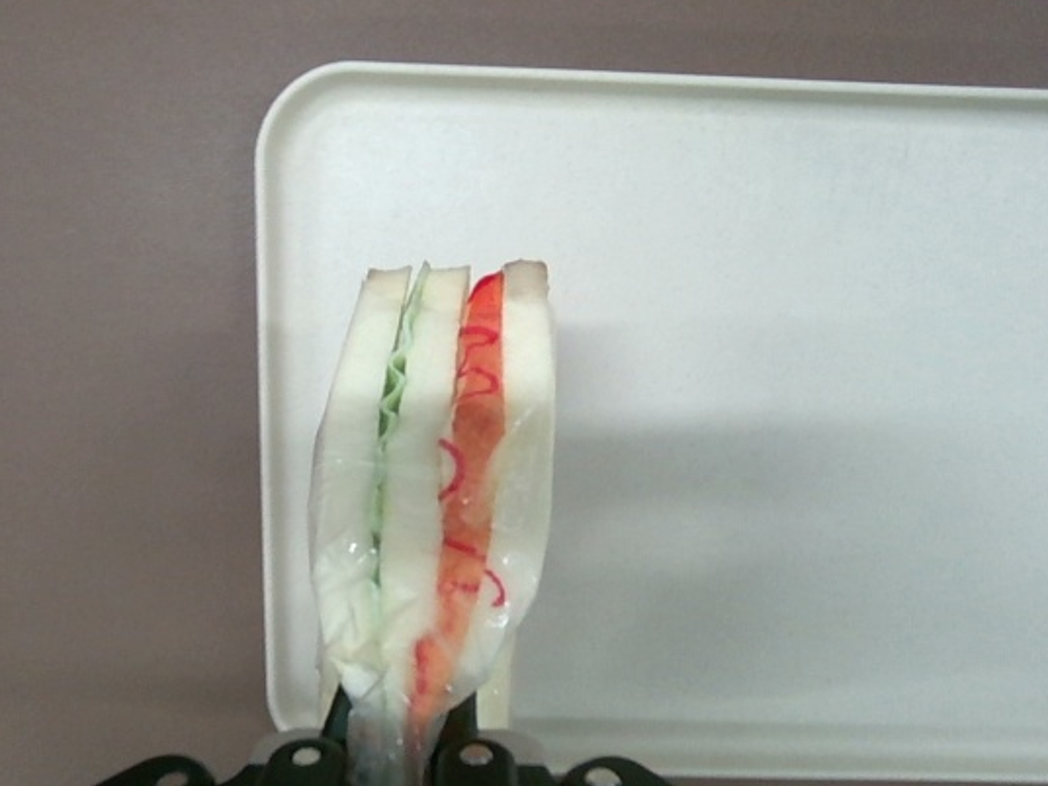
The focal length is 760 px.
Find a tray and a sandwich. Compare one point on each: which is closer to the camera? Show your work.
Tray: pixel (779, 405), depth: about 29.0 cm
Sandwich: pixel (425, 481), depth: about 13.2 cm
Compare the depths: 13.2 < 29.0
Answer: sandwich
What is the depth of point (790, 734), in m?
0.317
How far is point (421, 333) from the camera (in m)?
0.151
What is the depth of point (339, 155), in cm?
27.1
